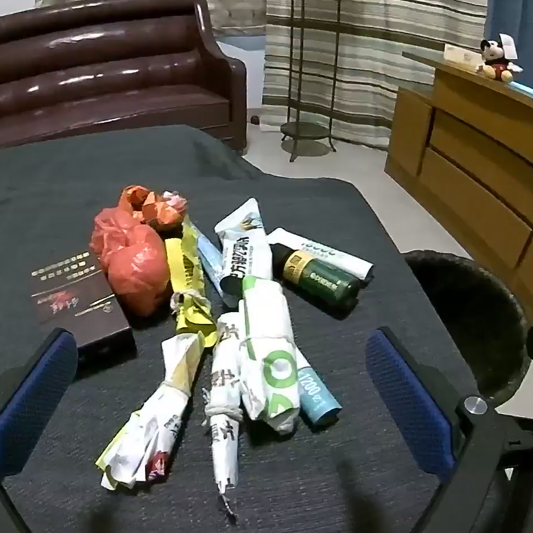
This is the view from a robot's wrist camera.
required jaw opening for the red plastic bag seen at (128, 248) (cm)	3.8
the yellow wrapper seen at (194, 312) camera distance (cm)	18.1
